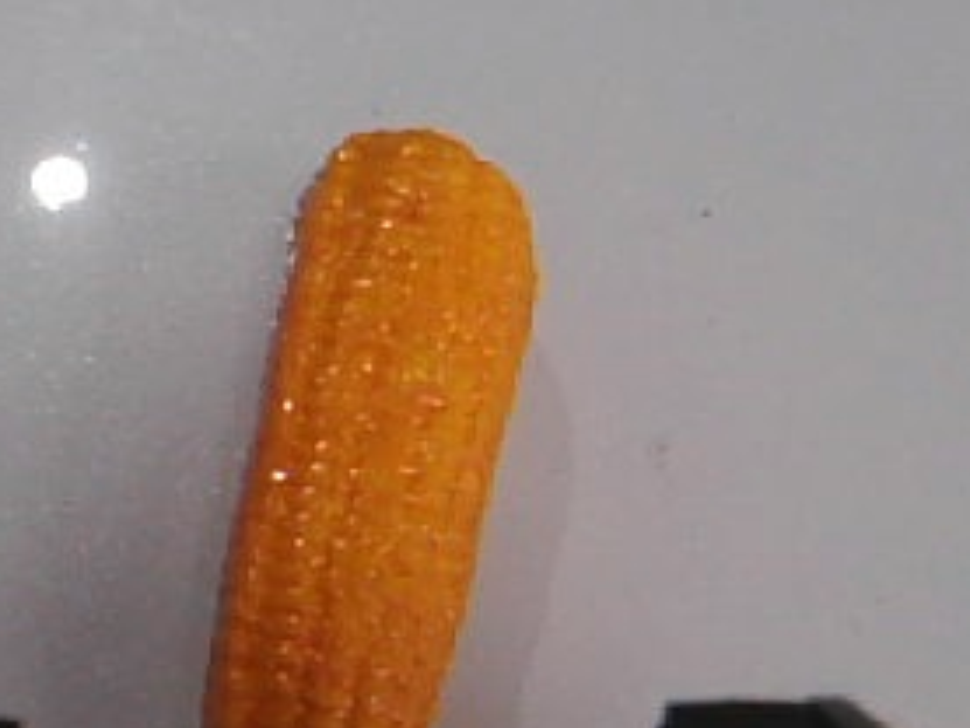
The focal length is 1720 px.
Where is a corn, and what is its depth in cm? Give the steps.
Position in the image: (404, 323)
Edge pixels: (246, 490), (479, 538)
Size in the image = sqrt((479 - 246)**2 + (538 - 490)**2) = 238 px
Physical size ~ 4.0 cm
Depth = focal length * physical size / size in the image = 1720 * 4.0 / 238 = 28.9 cm
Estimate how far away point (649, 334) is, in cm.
33.8
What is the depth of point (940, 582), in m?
0.32
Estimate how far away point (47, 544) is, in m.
0.32
